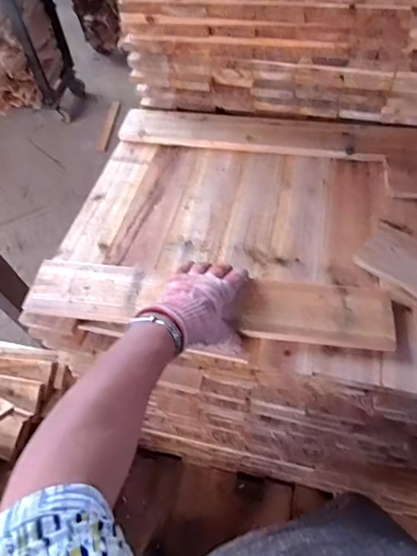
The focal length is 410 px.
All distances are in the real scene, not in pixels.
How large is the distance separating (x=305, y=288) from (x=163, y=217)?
0.263 m

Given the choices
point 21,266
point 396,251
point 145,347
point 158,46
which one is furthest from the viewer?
point 21,266

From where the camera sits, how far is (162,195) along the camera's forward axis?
2.326 feet

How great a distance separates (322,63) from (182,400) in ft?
2.093

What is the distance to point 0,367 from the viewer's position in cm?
98.8

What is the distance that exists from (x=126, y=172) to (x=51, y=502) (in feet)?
1.910

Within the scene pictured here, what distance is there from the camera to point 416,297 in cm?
56.5

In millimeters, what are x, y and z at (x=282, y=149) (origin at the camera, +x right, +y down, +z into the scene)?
(137, -238, 742)

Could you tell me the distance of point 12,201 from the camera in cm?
233.0

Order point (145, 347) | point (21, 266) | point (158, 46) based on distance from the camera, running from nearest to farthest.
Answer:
1. point (145, 347)
2. point (158, 46)
3. point (21, 266)

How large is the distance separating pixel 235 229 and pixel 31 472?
450 mm

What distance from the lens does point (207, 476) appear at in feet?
4.189

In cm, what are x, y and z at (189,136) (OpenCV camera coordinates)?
(-3.7, -27.3, 76.9)

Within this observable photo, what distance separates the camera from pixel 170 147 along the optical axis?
2.566 ft

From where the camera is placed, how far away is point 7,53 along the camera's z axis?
2183 millimetres

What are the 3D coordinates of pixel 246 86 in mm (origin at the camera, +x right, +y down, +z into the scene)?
(75, -373, 765)

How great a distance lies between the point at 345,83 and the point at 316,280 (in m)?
0.375

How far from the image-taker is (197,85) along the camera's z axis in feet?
2.531

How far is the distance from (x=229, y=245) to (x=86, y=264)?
0.217 meters

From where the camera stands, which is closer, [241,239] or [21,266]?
[241,239]

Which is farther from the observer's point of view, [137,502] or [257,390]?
[137,502]

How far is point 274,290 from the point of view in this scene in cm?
57.2

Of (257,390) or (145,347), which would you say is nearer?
(145,347)
